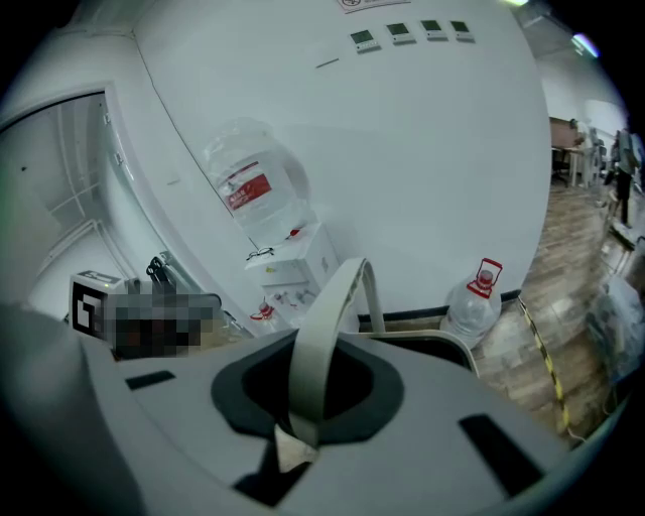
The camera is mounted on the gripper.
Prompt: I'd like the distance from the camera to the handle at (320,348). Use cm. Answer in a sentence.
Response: As far as I can tell, the handle at (320,348) is 7.3 centimeters from the camera.

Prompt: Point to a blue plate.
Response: This photo doesn't show any blue plate.

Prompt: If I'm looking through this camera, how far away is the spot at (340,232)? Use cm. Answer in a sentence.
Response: The spot at (340,232) is at a depth of 67.7 centimeters.

